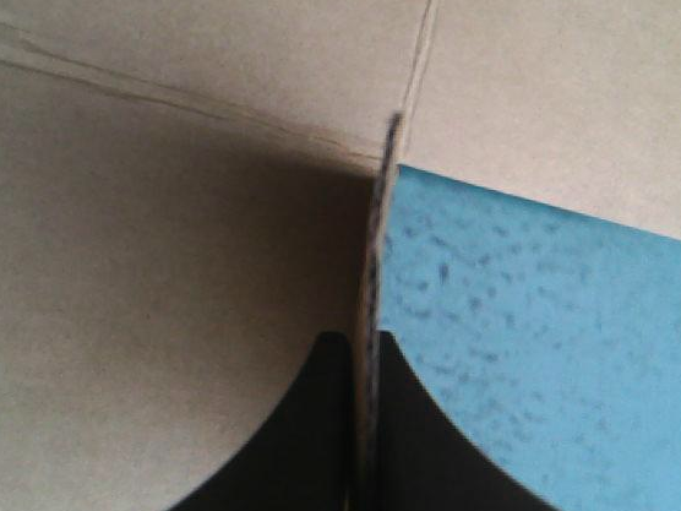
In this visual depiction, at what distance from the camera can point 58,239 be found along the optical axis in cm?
15.1

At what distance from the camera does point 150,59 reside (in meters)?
0.150

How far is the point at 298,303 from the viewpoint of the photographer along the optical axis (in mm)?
178

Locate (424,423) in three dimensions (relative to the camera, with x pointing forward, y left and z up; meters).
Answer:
(0.086, -0.012, -0.023)

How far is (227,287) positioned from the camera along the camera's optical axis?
0.555 feet

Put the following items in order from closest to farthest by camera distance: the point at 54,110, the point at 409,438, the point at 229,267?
the point at 409,438 < the point at 54,110 < the point at 229,267

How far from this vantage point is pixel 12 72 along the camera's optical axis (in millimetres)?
140

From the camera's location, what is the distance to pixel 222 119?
0.160 metres

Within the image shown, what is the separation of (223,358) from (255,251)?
3.1cm

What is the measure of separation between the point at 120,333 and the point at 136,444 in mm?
32

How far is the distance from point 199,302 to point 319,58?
0.075 metres

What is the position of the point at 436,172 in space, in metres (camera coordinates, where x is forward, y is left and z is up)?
(0.184, -0.030, 0.026)

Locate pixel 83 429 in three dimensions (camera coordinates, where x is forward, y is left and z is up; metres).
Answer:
(0.163, 0.067, -0.045)

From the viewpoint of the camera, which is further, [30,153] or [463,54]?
[463,54]

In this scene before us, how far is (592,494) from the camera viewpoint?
23.6 centimetres

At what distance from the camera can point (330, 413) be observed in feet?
0.293

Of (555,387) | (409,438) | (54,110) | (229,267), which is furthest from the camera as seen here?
(555,387)

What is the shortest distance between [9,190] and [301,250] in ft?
0.247

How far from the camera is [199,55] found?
15.4cm

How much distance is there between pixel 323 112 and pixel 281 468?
0.114 meters

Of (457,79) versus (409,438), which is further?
(457,79)

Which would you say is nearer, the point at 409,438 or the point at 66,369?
the point at 409,438

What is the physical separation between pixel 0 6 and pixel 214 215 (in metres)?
0.069
